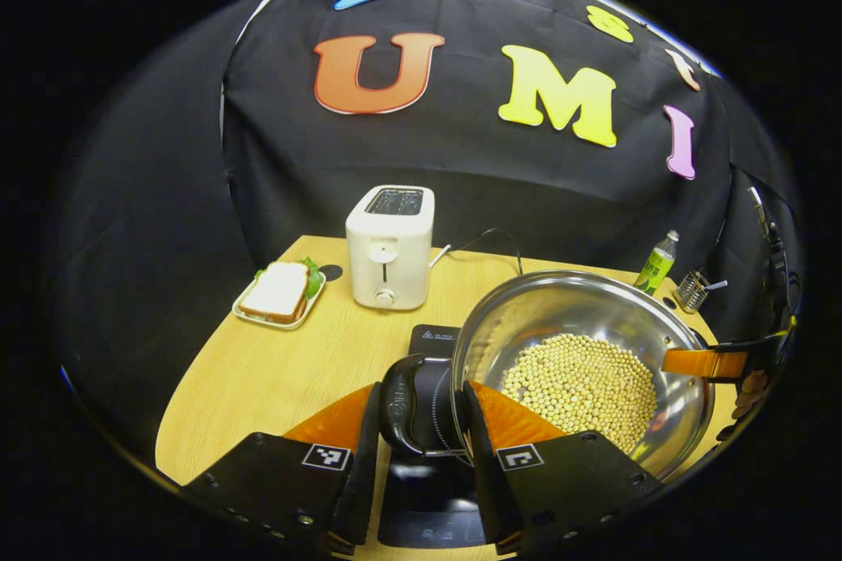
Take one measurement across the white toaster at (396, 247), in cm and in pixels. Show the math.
True span ≈ 10.4 cm
Opposite edges: (347, 243), (430, 250)
Apparent span = √((430 − 347)² + (250 − 243)²) = 83 px
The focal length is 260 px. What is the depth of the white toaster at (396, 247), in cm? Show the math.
Distance = focal length × true span ÷ apparent span = 260 × 10.4 ÷ 83 = 32.6 cm
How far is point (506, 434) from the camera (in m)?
0.078
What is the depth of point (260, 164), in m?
0.455
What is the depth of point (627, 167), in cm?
49.2
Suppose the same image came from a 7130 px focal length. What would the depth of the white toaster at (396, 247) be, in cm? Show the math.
Distance = focal length × true span ÷ apparent span = 7130 × 10.4 ÷ 83 = 893.4 cm
